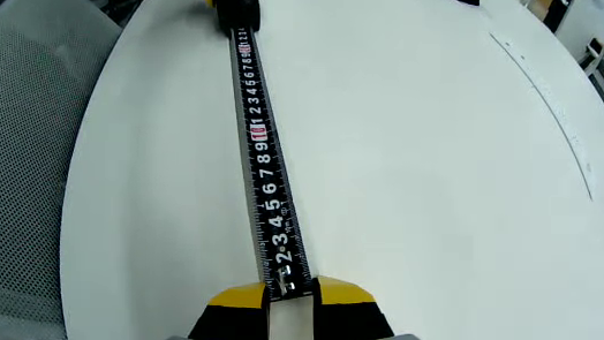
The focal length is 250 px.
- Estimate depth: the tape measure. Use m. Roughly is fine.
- Close to 0.11 m.
